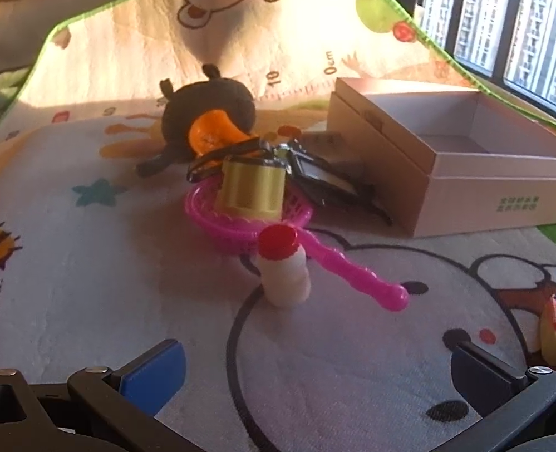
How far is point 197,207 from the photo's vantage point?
0.810 ft

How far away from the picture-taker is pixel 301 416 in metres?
0.17

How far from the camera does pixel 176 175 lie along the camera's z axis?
1.134 feet

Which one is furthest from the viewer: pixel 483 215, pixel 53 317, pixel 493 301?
pixel 483 215

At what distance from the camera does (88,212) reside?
0.953 feet

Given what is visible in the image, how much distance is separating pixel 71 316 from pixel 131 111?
1.821 feet

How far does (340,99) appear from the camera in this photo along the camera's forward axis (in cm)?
40.2

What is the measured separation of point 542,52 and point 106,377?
311.3 cm

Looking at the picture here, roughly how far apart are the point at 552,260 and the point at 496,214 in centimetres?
6.3

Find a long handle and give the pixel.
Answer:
[353, 274]

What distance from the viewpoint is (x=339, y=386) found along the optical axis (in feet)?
0.62

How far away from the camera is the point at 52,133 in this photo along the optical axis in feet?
1.36

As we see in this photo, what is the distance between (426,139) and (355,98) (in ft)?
0.44

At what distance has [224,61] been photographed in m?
0.71

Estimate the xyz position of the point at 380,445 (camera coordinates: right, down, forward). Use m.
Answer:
(0.044, 0.097, 0.162)

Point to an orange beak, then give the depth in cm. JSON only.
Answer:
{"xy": [210, 117], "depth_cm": 32.6}

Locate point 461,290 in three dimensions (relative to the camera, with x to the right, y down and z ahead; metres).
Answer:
(0.119, 0.042, 0.251)

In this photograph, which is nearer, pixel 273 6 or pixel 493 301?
pixel 493 301

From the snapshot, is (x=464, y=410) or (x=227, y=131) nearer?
(x=464, y=410)

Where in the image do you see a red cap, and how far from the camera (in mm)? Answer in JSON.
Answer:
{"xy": [279, 241], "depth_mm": 212}
